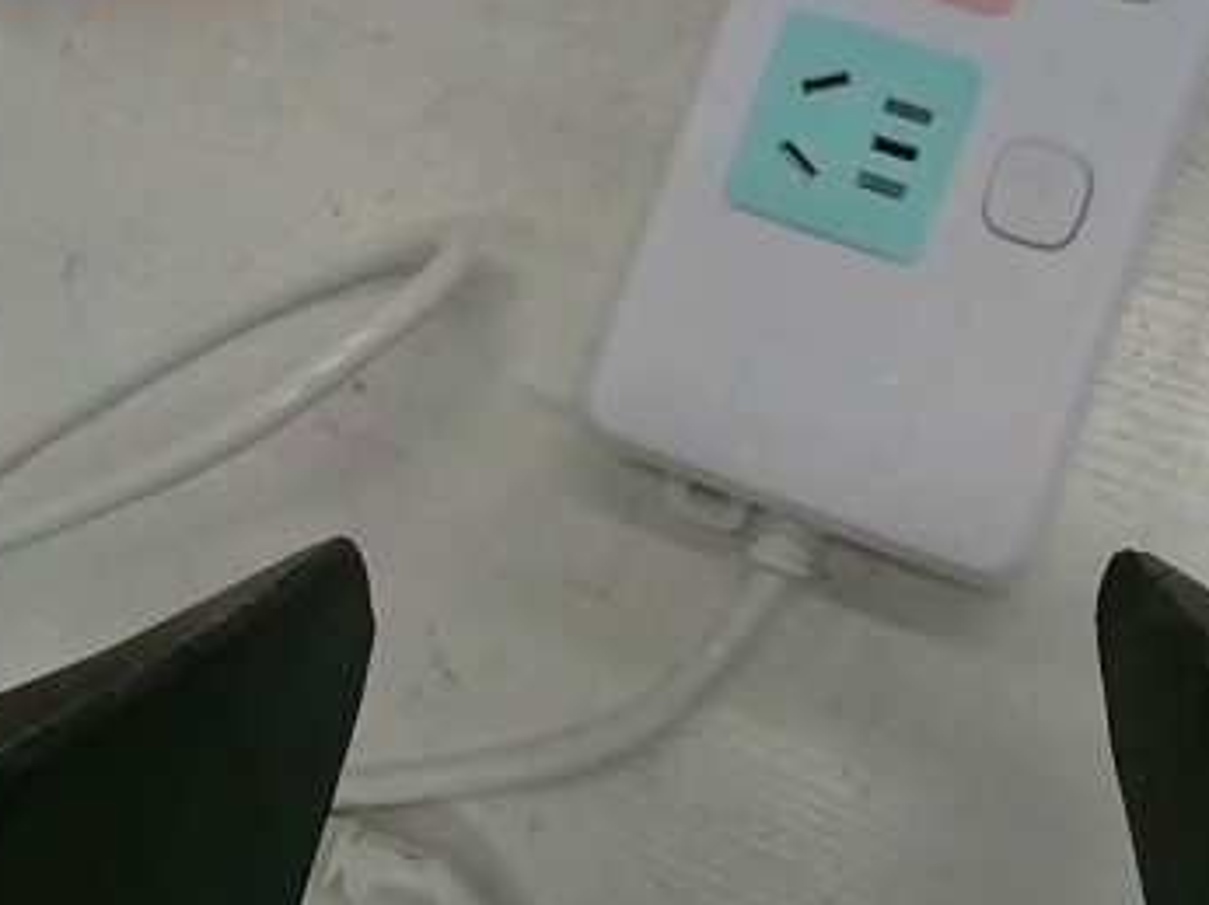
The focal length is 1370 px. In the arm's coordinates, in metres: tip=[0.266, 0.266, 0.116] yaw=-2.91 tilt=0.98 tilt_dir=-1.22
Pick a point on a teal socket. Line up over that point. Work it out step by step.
Teal socket: pixel (861, 117)
Spot straight below the gripper: (848, 569)
Offset right in the image: about 0.007 m
Offset up in the image: about 0.072 m
Image right, in the arm's axes = (cos(yaw), sin(yaw)) = (cos(-2.91), sin(-2.91)) = (-0.973, -0.230)
Image up, in the arm's axes = (-sin(yaw), cos(yaw)) = (0.230, -0.973)
Move = offset right * image right + offset up * image up = 0.007 * (-0.973, -0.230) + 0.072 * (0.230, -0.973) = (0.010, -0.072) m
Target = tip + move = (0.266, 0.266) + (0.010, -0.072) = (0.276, 0.194) m
Distance to move = sqrt(0.010^2 + (-0.072)^2) = 0.073 m
Lined up before moving (within 0.02 m)? 0.073 >= 0.02, so no
